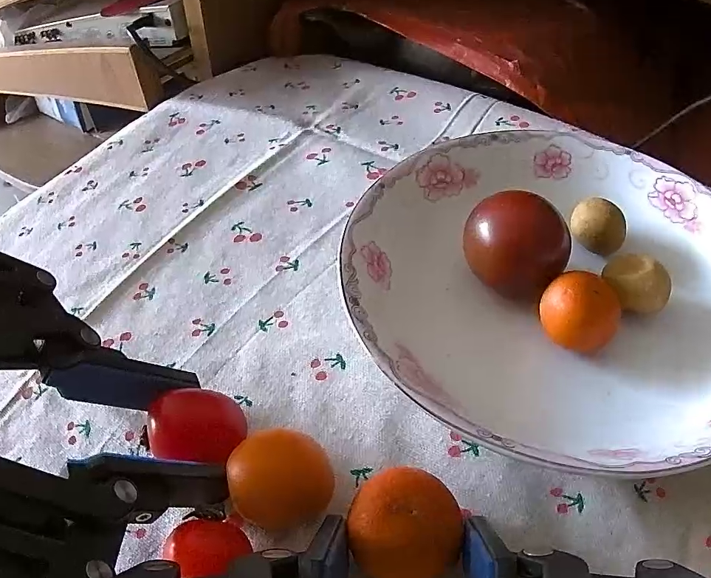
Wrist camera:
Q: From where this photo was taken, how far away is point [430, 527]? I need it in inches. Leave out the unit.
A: 4.9
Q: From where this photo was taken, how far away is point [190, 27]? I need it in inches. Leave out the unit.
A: 14.9
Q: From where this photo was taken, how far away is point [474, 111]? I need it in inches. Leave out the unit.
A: 12.5
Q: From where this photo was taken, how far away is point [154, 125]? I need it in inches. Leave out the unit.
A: 13.9
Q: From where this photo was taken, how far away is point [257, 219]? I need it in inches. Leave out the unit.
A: 10.7
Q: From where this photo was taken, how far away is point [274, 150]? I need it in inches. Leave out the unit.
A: 12.4
